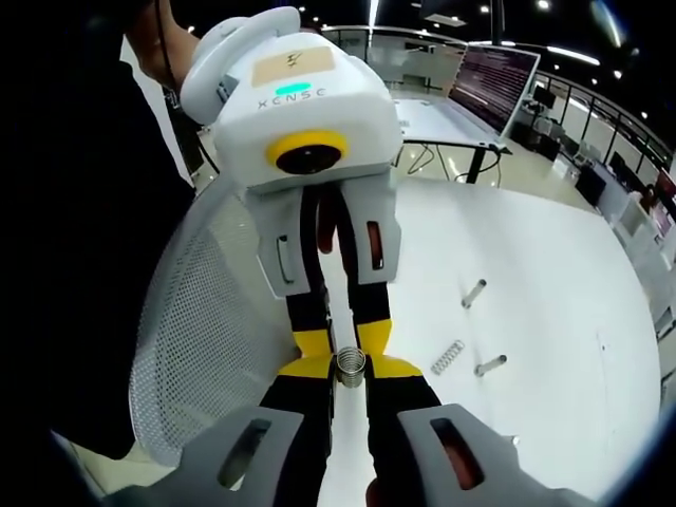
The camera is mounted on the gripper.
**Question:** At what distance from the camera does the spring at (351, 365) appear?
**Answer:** About 0.116m

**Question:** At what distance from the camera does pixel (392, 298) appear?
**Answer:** About 0.306m

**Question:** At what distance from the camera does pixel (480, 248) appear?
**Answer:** About 0.361m

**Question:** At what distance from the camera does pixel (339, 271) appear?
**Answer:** About 0.338m

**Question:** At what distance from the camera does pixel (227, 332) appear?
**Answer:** About 0.224m

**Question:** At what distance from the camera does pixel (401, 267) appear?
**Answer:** About 0.339m

